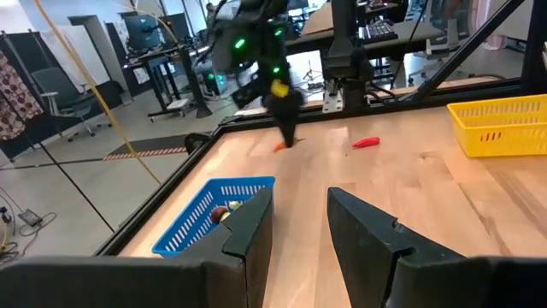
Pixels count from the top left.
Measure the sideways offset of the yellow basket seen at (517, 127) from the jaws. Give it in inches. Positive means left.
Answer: -12.9
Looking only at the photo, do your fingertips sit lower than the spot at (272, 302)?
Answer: Nope.
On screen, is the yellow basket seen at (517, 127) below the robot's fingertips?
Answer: Nope.
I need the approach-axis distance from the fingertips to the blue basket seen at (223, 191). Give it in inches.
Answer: 11.5
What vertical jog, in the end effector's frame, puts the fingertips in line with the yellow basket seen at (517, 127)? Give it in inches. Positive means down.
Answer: 1.5
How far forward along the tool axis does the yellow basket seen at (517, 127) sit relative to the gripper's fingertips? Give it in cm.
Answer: 28.1
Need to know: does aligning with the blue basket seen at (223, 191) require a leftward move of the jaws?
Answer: Yep.
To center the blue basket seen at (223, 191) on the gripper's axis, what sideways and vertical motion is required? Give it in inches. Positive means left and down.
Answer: [3.6, 5.6]
